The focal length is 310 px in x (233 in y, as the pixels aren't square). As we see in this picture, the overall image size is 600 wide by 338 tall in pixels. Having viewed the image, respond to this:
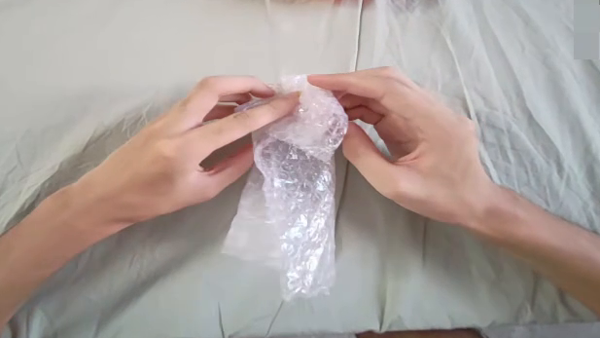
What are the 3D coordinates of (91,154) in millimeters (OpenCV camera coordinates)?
(-172, -12, 236)

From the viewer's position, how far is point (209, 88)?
0.166 m

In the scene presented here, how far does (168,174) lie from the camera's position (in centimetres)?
17.0

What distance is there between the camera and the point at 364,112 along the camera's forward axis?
0.222 m

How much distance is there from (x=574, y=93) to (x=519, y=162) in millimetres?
96

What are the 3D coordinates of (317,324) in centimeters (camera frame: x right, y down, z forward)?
(0.8, 13.9, 26.5)

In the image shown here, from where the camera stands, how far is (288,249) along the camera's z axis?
0.574 feet

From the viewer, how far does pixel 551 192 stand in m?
0.290

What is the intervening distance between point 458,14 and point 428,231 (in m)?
0.254

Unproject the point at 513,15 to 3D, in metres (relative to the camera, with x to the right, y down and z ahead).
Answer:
(0.200, -0.188, 0.284)

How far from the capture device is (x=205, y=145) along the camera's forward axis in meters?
0.168

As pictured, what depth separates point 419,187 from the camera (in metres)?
0.197

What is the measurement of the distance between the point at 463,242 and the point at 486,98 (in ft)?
0.504

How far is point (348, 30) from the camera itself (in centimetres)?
26.2

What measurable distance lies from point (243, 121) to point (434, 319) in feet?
0.756

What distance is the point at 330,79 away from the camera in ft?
0.590
